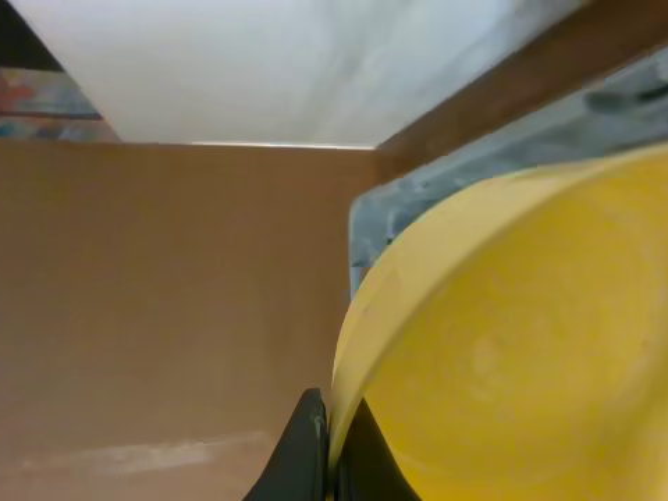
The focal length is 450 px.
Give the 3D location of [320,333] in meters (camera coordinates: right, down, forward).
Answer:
(-0.019, 0.119, 0.650)

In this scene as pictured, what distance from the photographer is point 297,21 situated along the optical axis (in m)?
0.308

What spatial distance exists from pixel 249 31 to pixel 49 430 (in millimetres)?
554

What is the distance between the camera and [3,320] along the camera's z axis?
1.862ft

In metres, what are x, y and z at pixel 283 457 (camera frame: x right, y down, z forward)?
(-0.007, 0.030, 0.065)

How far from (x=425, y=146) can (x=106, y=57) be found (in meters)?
0.332

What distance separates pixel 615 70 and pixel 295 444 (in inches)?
6.75

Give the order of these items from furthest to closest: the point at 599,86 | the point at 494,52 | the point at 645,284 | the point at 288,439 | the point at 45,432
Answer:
the point at 45,432
the point at 494,52
the point at 599,86
the point at 645,284
the point at 288,439

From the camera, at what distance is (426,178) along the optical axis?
310 millimetres

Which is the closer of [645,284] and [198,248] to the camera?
[645,284]

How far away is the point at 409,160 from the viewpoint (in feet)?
1.841

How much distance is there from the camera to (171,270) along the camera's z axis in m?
0.611

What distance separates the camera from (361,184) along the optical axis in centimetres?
67.0

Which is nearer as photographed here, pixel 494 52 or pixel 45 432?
pixel 494 52

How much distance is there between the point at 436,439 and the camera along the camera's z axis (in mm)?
139

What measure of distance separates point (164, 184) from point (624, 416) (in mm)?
587

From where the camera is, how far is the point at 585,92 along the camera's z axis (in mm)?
171
